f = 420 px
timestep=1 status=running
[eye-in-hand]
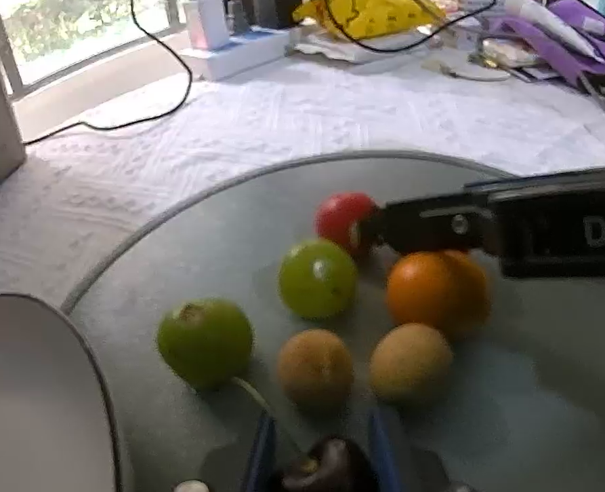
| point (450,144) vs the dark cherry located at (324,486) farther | Point (450,144) |
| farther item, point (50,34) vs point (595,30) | Point (50,34) |
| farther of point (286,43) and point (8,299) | Point (286,43) |
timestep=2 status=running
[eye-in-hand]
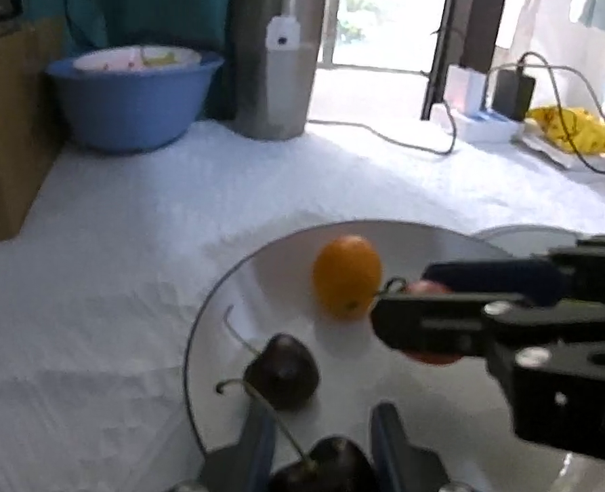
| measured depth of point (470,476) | 12.4 cm |
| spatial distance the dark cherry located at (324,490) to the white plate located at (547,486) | 9.3 cm |
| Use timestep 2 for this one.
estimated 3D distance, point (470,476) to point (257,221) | 19.4 cm |
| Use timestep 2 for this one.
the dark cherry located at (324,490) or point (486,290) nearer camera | The dark cherry located at (324,490) |
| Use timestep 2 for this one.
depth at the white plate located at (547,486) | 11.3 cm |
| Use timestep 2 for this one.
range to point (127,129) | 31.9 cm |
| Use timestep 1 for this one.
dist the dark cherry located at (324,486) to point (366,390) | 4.7 cm |
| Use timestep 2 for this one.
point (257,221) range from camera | 26.6 cm |
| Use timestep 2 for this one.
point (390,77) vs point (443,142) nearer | Point (443,142) |
